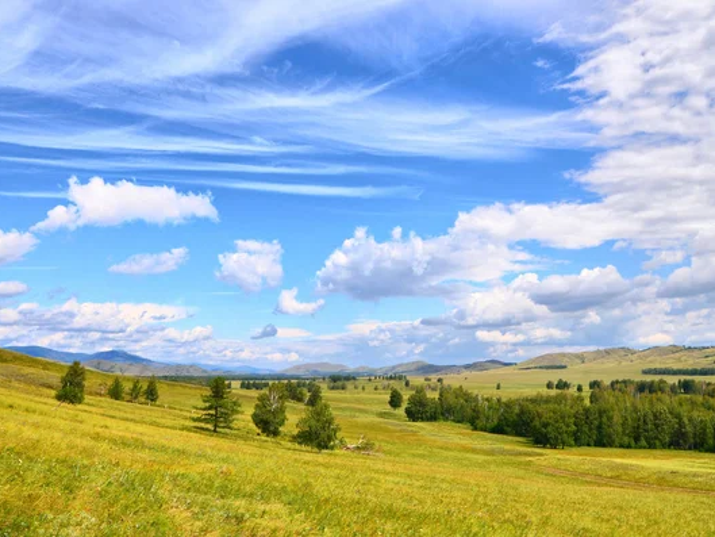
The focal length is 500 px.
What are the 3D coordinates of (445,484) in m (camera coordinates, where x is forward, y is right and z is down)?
(39.26, 6.80, 16.84)

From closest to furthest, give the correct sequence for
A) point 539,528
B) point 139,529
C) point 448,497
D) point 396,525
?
point 139,529 < point 396,525 < point 539,528 < point 448,497

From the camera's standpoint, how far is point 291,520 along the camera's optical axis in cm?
1382

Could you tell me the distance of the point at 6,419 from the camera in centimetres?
2735

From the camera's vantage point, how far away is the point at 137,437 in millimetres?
34431

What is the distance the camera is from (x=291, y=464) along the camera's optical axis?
38.9 metres

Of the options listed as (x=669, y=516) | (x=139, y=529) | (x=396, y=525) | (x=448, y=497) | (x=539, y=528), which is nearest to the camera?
(x=139, y=529)

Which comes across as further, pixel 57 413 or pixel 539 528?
pixel 57 413

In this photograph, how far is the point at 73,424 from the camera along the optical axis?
36.1 meters

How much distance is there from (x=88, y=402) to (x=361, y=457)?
43483mm

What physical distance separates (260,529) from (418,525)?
7274 millimetres

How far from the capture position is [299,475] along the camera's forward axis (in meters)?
29.1

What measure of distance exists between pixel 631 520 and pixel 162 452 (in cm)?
2988

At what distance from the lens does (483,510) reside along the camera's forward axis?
2648cm

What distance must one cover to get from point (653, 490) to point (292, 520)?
6076cm

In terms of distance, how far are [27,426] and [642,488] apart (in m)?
63.4

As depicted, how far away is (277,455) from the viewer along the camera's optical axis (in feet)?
158

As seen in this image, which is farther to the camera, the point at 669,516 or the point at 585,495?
the point at 585,495

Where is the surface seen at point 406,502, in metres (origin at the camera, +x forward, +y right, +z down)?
(23.54, 2.25, 10.93)

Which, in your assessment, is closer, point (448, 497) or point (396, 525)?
point (396, 525)

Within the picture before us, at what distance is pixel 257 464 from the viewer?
31383 millimetres

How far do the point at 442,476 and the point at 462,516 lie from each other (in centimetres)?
2636

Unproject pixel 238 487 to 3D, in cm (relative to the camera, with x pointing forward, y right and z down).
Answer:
(1822, -434, 798)
